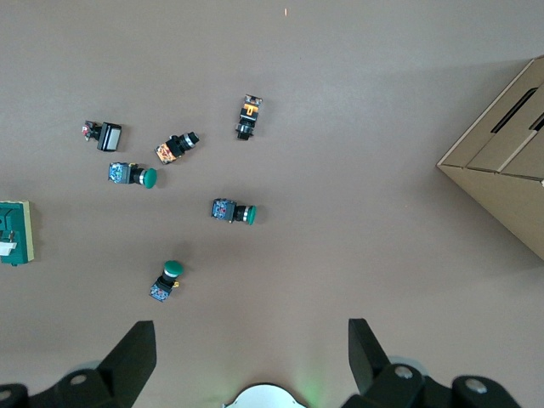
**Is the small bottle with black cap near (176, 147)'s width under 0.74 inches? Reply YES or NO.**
NO

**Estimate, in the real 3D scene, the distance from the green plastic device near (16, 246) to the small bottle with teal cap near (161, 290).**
about 11.2 inches

